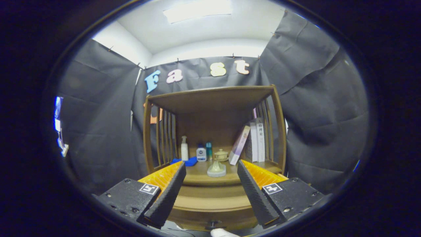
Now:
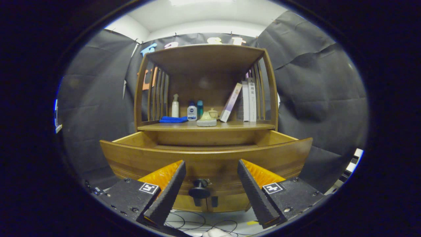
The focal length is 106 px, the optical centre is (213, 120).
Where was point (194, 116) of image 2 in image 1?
[204, 157]
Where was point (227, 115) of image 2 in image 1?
[236, 158]
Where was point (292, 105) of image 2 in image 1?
[301, 131]
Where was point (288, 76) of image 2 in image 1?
[295, 101]
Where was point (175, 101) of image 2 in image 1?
[183, 143]
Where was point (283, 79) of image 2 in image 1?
[290, 105]
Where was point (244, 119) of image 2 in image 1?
[253, 160]
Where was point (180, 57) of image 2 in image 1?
[183, 101]
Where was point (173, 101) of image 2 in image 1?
[182, 142]
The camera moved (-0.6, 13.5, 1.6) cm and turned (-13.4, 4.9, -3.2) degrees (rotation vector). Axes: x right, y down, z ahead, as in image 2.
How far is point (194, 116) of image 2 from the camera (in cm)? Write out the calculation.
Same point in image 1: (204, 157)
Lens distortion: too large to triangulate
Depth: about 63.3 cm
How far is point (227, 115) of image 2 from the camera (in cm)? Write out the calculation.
Same point in image 1: (236, 158)
Lens distortion: too large to triangulate
Depth: about 51.6 cm
